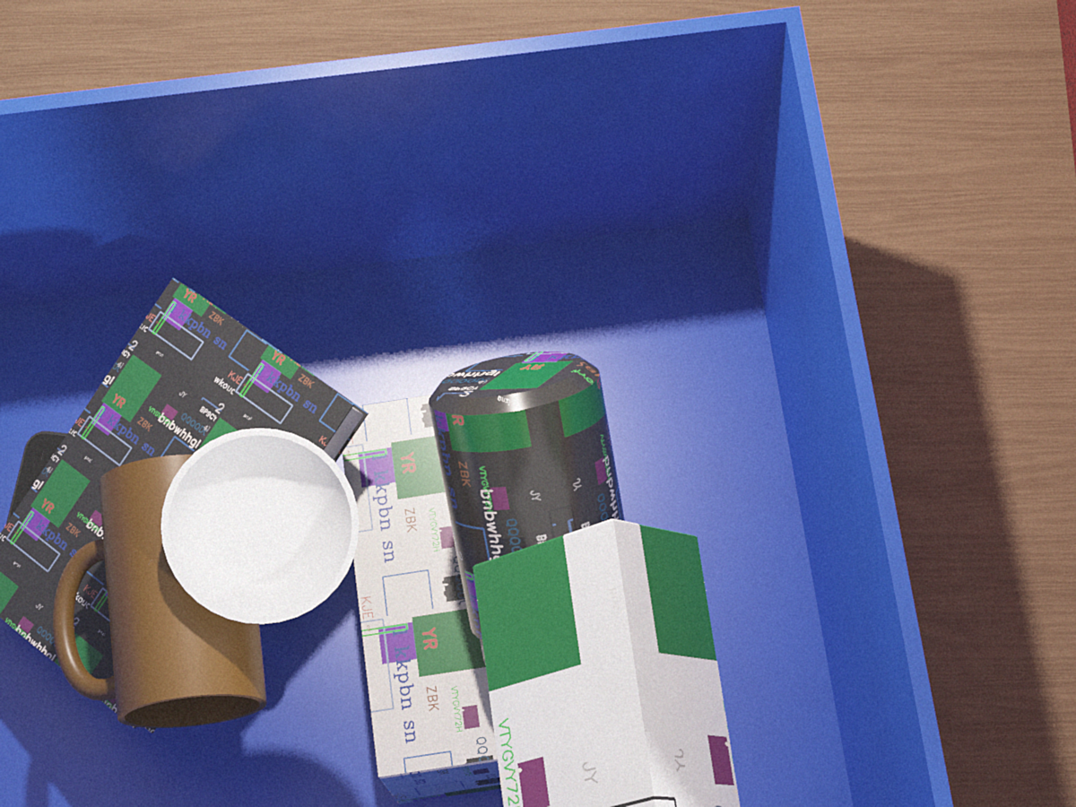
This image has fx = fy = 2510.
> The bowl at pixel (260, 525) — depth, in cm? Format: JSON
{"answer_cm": 113.3}
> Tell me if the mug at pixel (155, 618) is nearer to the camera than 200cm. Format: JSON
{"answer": true}
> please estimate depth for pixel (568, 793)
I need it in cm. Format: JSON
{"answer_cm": 102.8}
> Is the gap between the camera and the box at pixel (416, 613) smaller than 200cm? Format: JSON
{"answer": true}
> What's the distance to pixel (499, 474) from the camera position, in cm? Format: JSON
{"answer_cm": 111.2}
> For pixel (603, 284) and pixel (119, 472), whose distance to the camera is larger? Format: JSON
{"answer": "pixel (603, 284)"}
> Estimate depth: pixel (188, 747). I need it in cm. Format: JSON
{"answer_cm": 125.6}
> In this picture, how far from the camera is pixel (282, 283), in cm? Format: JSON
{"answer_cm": 134.3}
